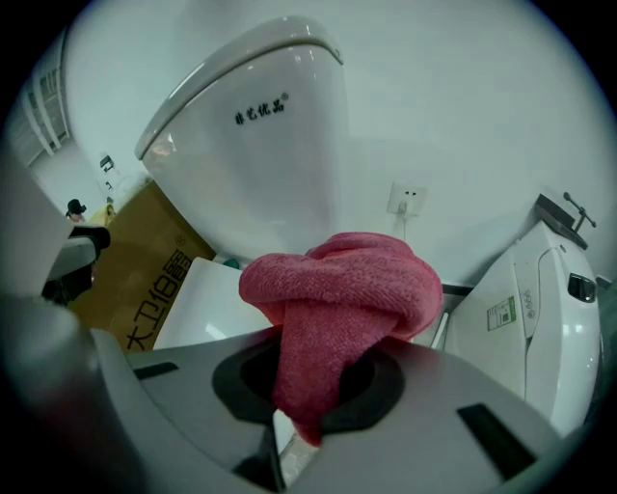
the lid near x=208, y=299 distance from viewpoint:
253 millimeters.
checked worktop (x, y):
Not in frame.
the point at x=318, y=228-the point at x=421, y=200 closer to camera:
The point at x=318, y=228.
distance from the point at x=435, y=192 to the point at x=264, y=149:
361 millimeters.
